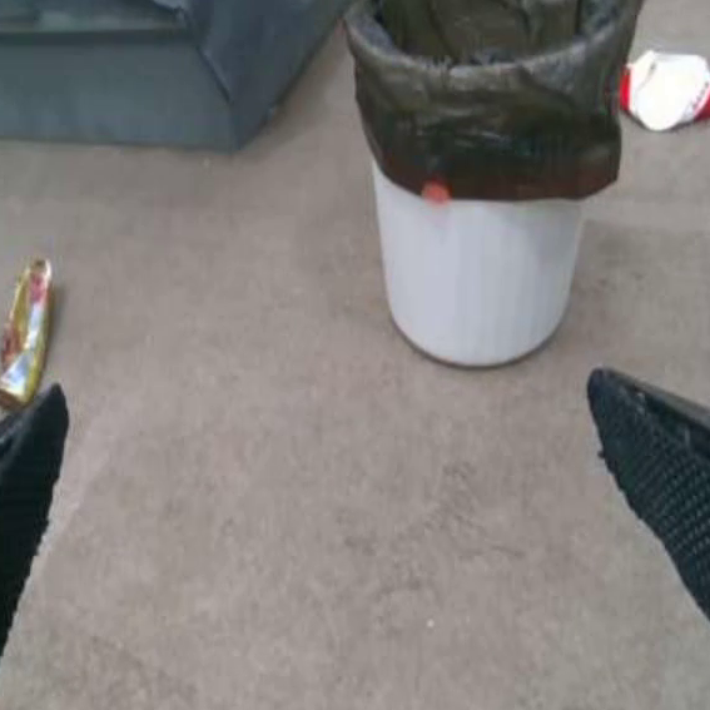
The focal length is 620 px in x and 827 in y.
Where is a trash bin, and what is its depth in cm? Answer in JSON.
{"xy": [488, 38], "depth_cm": 68.3}
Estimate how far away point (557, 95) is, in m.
0.48
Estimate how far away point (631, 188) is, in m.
0.82
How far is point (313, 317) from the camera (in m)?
0.77
